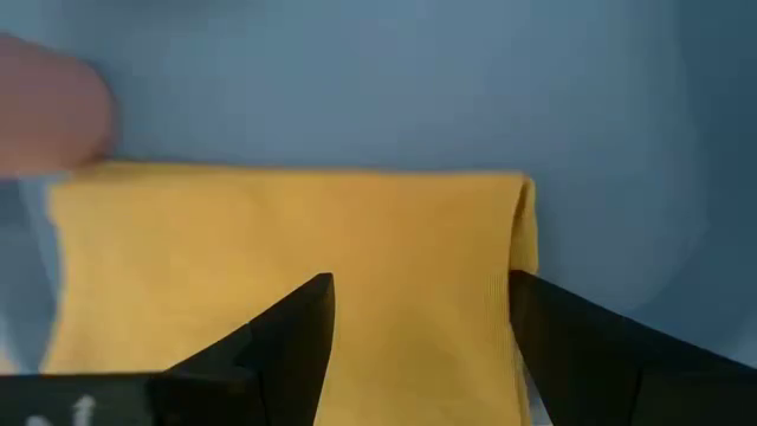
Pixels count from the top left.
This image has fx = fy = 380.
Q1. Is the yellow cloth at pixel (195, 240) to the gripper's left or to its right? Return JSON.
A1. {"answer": "left"}

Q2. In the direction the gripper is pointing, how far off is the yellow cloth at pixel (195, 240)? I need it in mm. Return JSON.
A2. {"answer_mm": 47}

